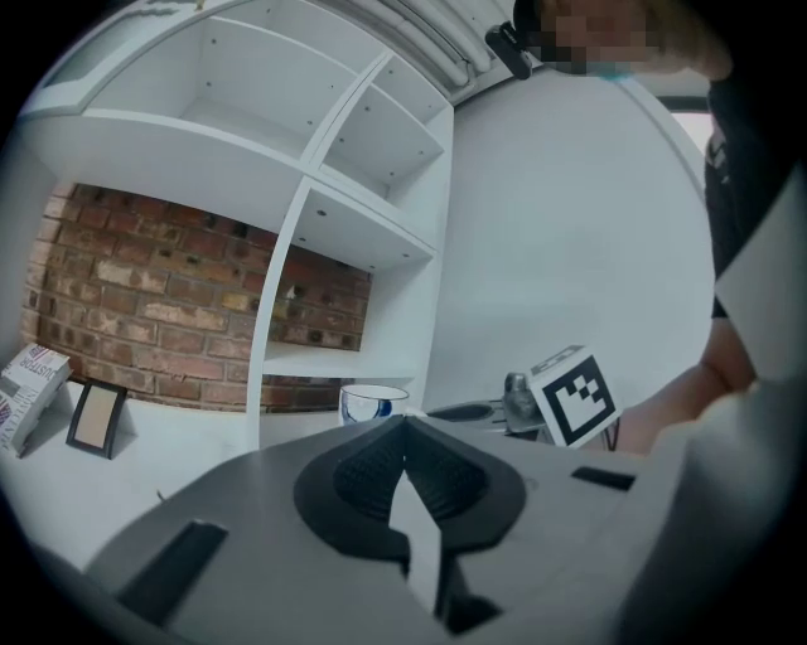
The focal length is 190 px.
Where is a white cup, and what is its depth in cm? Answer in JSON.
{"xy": [359, 402], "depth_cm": 17.1}
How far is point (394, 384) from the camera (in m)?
0.396
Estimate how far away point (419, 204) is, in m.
0.455
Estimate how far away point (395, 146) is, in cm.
42.1
